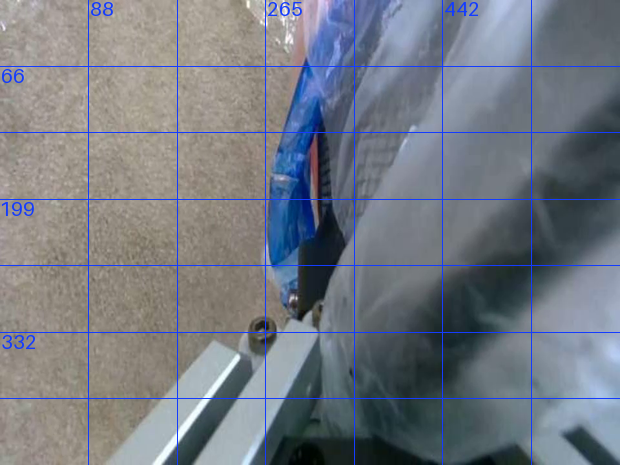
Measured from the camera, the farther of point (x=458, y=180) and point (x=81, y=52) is point (x=81, y=52).
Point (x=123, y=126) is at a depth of 276 mm.
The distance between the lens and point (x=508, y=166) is 49 mm.
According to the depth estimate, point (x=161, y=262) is 288 mm from the camera.
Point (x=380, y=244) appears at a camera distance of 67 mm.
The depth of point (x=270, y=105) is 333 mm.
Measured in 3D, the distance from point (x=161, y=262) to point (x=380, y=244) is 267 mm.
